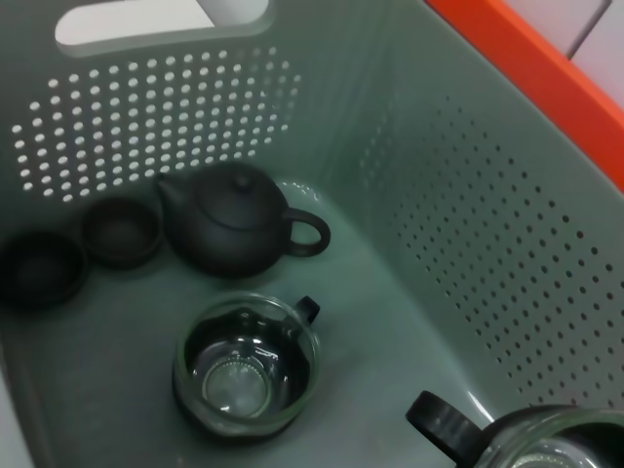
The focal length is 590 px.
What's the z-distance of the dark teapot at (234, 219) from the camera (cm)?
I'd say 35.4 cm.
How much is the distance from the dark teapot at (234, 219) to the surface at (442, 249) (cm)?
Straight line: 13.1 cm.
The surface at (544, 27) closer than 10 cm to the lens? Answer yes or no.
No
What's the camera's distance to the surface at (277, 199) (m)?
The depth is 0.375 m.
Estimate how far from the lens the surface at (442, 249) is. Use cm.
The depth is 37.4 cm.
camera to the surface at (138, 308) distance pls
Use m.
Estimated at 0.363 m.
